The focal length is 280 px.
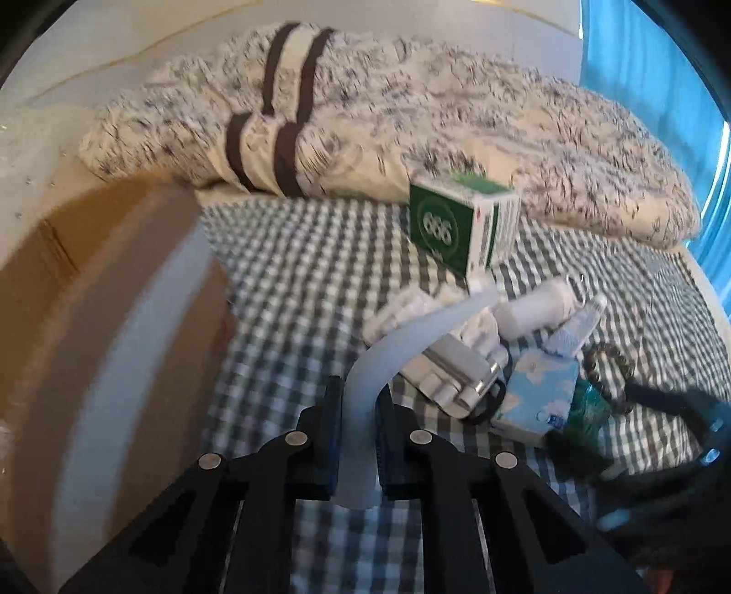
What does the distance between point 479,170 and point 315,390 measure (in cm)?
34.5

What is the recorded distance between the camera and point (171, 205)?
124mm

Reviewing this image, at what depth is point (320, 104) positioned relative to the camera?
469 millimetres

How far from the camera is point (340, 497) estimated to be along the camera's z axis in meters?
0.110

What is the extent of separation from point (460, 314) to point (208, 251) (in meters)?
0.166

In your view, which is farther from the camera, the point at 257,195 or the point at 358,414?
the point at 257,195

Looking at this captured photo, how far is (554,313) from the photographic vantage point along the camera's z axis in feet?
0.702

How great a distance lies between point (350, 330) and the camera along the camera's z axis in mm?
236

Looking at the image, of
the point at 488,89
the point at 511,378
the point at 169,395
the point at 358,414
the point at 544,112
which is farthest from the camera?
the point at 488,89

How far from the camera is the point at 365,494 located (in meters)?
0.110

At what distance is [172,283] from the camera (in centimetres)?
13.1

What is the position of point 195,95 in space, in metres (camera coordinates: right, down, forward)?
(-0.395, -0.535, 0.453)

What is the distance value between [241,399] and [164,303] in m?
0.101

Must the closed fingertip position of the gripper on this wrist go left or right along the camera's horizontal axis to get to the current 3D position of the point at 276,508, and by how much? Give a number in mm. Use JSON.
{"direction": "left", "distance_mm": 17}

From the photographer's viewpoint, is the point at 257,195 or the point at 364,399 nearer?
the point at 364,399

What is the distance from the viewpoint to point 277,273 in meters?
0.286

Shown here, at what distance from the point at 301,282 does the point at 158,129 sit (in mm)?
471

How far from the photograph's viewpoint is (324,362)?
217 millimetres

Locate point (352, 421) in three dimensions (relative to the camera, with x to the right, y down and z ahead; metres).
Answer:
(-0.001, 0.042, 0.103)

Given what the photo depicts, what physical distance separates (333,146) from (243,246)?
7.16 inches

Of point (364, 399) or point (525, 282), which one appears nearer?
point (364, 399)

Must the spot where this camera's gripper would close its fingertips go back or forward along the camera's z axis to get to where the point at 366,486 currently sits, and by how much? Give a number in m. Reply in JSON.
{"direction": "back", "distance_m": 0.020}

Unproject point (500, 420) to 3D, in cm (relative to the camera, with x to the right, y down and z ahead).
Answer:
(9.3, 6.9, 15.5)

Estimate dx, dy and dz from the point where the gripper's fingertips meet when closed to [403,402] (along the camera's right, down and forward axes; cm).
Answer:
(3.4, 2.9, 6.2)

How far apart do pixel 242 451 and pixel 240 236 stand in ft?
0.862

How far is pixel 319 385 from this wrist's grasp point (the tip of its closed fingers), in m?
0.080

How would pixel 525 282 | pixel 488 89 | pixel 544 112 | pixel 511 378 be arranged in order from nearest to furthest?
1. pixel 511 378
2. pixel 525 282
3. pixel 544 112
4. pixel 488 89
